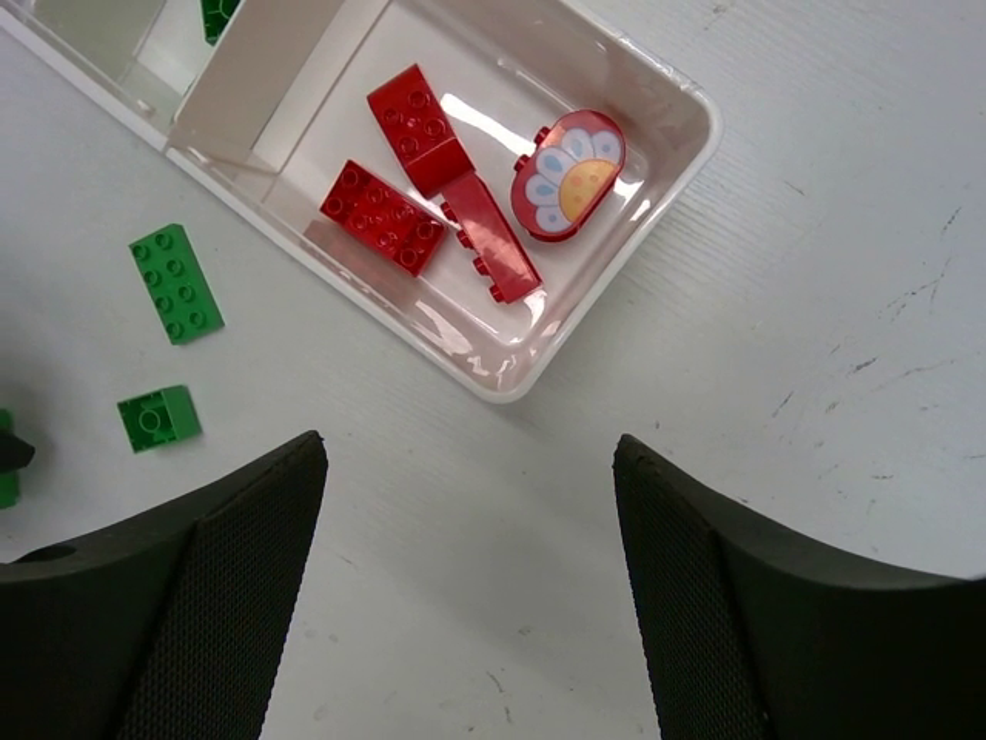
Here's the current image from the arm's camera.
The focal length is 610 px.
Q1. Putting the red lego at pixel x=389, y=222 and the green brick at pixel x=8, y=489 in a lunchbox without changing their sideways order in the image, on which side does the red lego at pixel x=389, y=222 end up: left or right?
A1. right

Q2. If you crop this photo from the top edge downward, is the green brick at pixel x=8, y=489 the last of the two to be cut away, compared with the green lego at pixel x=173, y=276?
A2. yes

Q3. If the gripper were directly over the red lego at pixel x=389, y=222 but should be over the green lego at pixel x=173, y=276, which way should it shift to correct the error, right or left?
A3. left

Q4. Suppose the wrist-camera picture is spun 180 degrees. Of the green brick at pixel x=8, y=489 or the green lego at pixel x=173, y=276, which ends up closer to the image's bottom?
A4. the green lego

